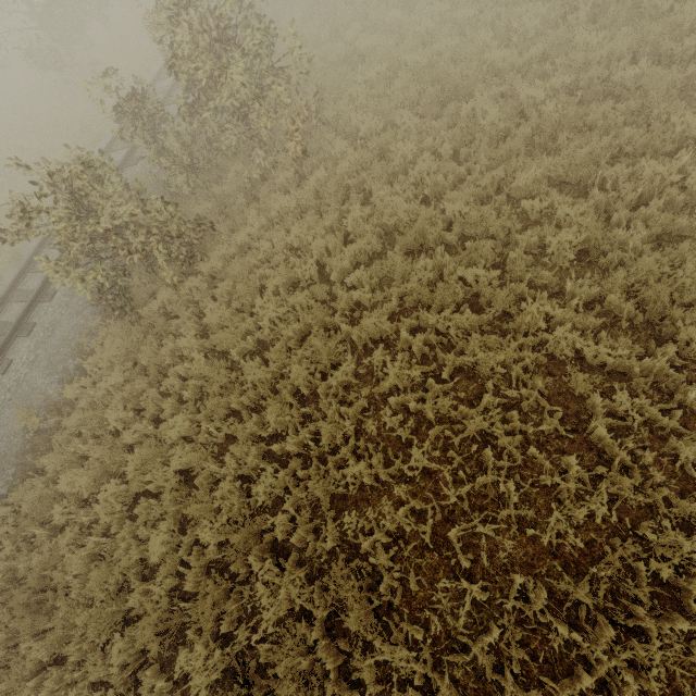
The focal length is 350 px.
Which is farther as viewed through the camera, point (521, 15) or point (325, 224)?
point (521, 15)

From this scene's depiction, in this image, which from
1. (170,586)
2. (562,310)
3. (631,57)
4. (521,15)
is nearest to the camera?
(562,310)

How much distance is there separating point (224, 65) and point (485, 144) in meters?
5.70

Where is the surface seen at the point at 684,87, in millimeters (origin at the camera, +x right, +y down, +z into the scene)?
(6219, -4812, 6430)

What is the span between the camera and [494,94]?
25.1ft

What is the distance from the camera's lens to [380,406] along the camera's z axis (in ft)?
18.7

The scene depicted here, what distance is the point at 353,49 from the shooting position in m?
10.9

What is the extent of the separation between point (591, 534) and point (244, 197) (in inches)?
386

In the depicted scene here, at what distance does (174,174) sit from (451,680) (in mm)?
12201

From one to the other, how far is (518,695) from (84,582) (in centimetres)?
661

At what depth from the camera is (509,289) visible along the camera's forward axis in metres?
5.61

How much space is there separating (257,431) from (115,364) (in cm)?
409

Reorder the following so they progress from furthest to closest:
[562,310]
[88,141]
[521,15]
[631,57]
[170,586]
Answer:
[88,141]
[521,15]
[631,57]
[170,586]
[562,310]

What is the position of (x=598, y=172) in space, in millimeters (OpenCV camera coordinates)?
(4280, -2999, 5941)

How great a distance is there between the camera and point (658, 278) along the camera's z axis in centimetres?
508

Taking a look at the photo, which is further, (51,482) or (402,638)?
(51,482)

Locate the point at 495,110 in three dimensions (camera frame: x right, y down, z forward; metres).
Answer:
(2.98, -4.81, 7.04)

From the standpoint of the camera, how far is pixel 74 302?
360 inches

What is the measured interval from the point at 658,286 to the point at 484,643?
15.7ft

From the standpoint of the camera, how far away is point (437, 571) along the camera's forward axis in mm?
4480

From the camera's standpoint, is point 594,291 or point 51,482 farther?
point 51,482

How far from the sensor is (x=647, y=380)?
4406 mm

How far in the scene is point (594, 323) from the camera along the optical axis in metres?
4.98
